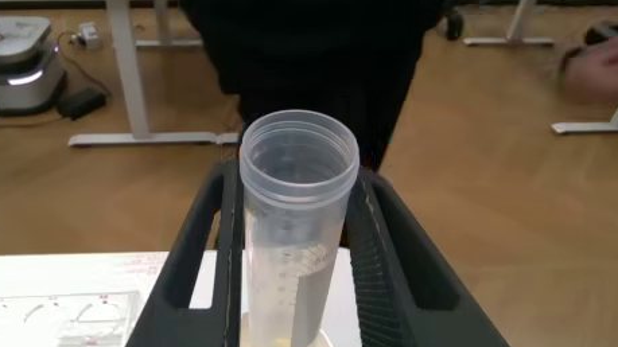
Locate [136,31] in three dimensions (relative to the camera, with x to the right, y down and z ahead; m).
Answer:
(-1.049, -0.864, 2.597)

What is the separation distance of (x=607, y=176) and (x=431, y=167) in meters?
0.68

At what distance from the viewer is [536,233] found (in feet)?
5.04

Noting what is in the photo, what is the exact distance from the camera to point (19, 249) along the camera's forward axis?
124.5cm

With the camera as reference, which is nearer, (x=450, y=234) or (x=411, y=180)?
(x=450, y=234)

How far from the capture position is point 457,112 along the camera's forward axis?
6.933 feet

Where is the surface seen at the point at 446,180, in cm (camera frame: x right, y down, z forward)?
(51.0, 3.0, 171.2)

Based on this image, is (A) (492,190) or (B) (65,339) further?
(A) (492,190)

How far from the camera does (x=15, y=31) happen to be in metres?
1.79

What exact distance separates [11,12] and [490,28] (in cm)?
312.2

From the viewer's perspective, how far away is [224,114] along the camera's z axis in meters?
1.94

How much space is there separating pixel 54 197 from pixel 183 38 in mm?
1407

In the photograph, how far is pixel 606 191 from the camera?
1749 millimetres

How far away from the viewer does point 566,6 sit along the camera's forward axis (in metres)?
3.39

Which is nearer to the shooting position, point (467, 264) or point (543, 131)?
point (467, 264)

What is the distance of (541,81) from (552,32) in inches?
29.95

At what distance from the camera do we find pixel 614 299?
1.35 metres

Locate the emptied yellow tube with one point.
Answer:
[295,240]
